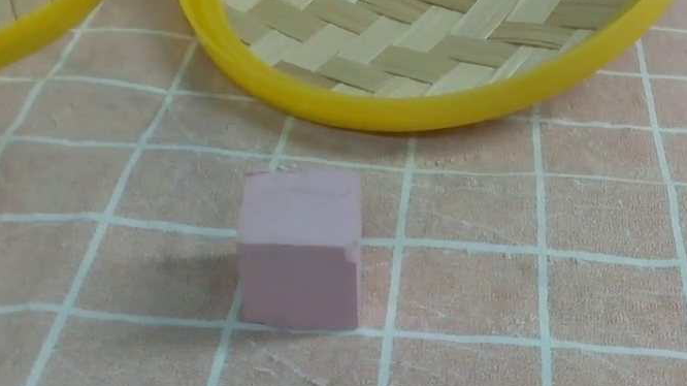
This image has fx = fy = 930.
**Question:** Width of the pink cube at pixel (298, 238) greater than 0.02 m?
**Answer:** Yes

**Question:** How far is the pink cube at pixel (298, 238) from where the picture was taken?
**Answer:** About 26.0 cm

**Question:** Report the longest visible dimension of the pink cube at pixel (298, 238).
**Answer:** About 4.7 cm

